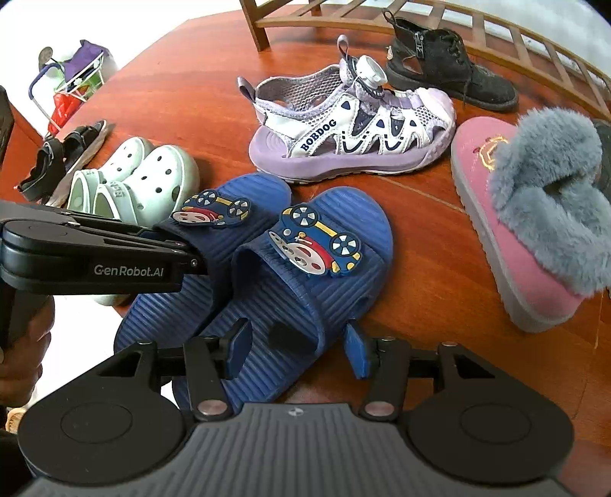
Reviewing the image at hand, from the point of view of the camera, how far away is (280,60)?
1.168 feet

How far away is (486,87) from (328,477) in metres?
0.353

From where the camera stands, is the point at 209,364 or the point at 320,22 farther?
the point at 320,22

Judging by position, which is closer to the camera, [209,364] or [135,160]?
[209,364]

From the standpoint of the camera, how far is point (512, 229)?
5.39 inches

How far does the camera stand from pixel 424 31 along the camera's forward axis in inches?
7.68

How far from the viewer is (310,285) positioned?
14.9 centimetres

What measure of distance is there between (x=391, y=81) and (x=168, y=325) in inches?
13.26

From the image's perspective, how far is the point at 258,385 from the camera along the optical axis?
0.495 feet

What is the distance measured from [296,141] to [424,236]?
0.125 m

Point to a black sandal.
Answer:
(61, 156)

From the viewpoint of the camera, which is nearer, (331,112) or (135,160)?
(331,112)

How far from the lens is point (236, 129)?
0.978 feet

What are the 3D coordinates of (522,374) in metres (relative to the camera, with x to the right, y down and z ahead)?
(0.164, 0.087, 0.145)

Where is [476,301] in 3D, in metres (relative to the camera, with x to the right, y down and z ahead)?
(0.130, 0.034, 0.176)

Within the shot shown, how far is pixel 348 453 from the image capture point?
42 mm

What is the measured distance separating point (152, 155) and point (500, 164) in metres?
0.295

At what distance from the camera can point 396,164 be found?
0.217 metres
